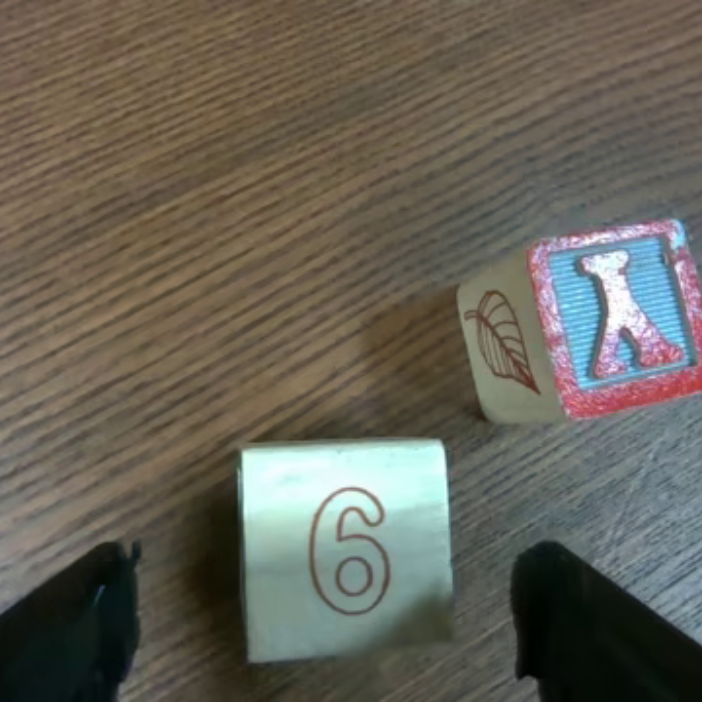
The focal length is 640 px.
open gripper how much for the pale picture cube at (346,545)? 3.0 cm
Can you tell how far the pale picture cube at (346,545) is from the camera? 9.1 cm
